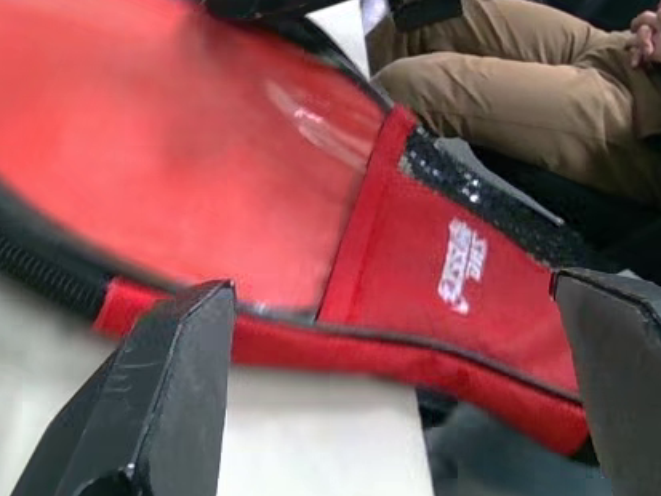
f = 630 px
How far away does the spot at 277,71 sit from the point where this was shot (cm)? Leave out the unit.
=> 24.3
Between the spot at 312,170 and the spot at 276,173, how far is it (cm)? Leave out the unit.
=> 1.6
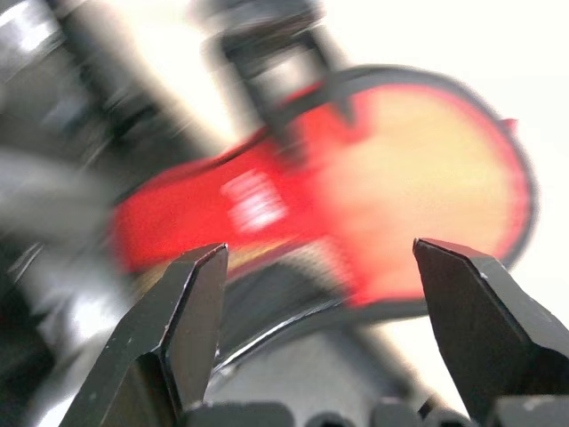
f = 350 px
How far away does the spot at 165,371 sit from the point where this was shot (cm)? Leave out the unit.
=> 6.2
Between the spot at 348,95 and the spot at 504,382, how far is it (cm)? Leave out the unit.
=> 21.3
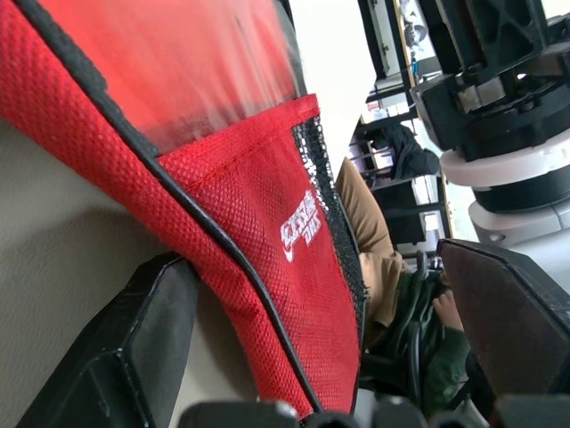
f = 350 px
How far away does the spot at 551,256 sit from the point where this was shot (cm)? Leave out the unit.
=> 14.4
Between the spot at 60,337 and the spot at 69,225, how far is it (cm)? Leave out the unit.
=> 2.6
